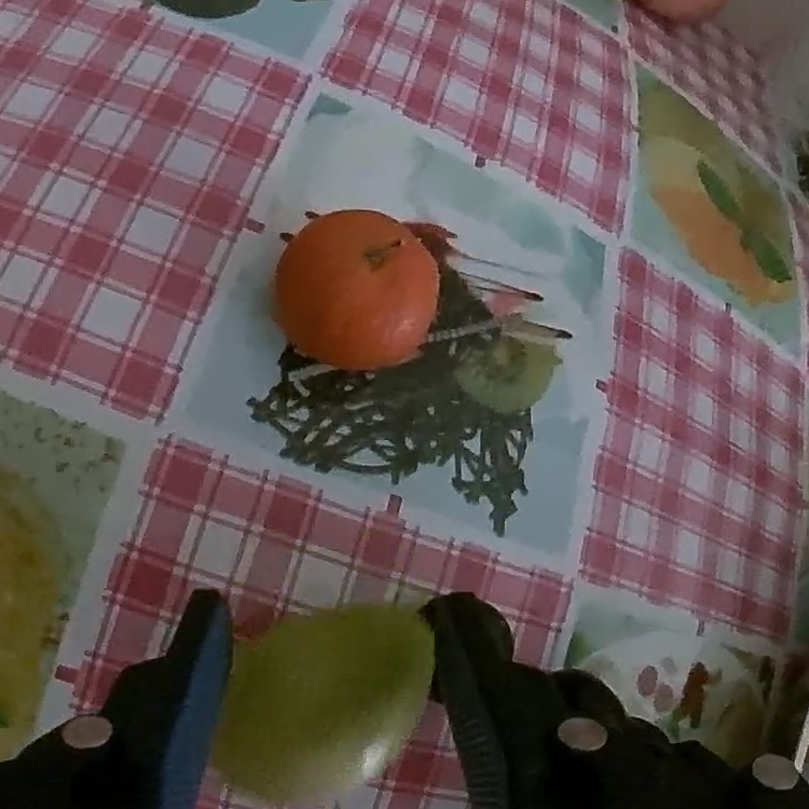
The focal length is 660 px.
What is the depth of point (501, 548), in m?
0.176
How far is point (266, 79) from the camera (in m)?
0.186
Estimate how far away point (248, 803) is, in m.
0.140
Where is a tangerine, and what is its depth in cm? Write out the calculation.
Pixel: (354, 284)
Edges: (274, 290), (438, 290)
Size in the image = 438 - 274 = 164 px
True size ≈ 3.9 cm
Distance = focal length * true size / size in the image = 660 * 3.9 / 164 = 15.7 cm
